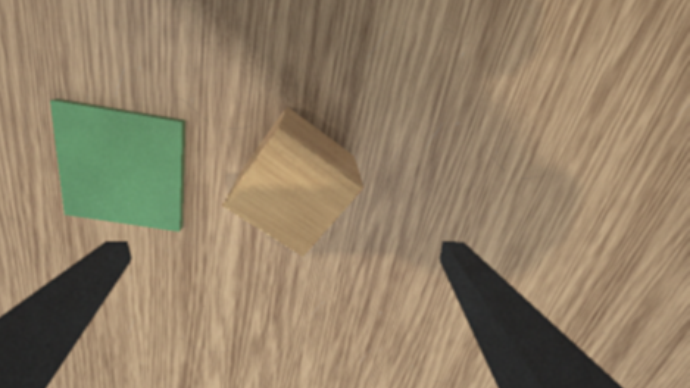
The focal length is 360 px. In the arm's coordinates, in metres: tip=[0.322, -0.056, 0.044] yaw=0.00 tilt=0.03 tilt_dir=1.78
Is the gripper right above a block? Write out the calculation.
Block: pixel (294, 184)
Going straight down, the gripper lands at: (291, 203)
Gap right in the image ≈ 0.002 m
Gap up in the image ≈ 0.009 m
Image right, in the arm's axes = (cos(yaw), sin(yaw)) = (cos(0.00), sin(0.00)) = (1.000, 0.000)
Image up, in the arm's axes = (-sin(yaw), cos(yaw)) = (0.000, 1.000)
Move = gap right · image right + gap up · image up = 0.002 · (1.000, 0.000) + 0.009 · (0.000, 1.000) = (0.002, 0.009) m
New position = tip + move = (0.322, -0.056) + (0.002, 0.009) = (0.324, -0.047) m
Distance to move = √(0.002² + 0.009²) = 0.009 m
Lined up (within 0.02 m)? 0.009 < 0.02, so yes
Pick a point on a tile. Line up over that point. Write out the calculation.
Tile: pixel (119, 165)
Going straight down, the gripper lands at: (291, 203)
Gap right in the image ≈ -0.095 m
Gap up in the image ≈ 0.003 m
Image right, in the arm's axes = (cos(yaw), sin(yaw)) = (cos(0.00), sin(0.00)) = (1.000, 0.000)
Image up, in the arm's axes = (-sin(yaw), cos(yaw)) = (0.000, 1.000)
Move = gap right · image right + gap up · image up = -0.095 · (1.000, 0.000) + 0.003 · (0.000, 1.000) = (-0.095, 0.003) m
New position = tip + move = (0.322, -0.056) + (-0.095, 0.003) = (0.227, -0.053) m
Distance to move = √((-0.095)² + 0.003²) = 0.095 m
Lined up before moving (within 0.02 m)? 0.095 ≥ 0.02, so no
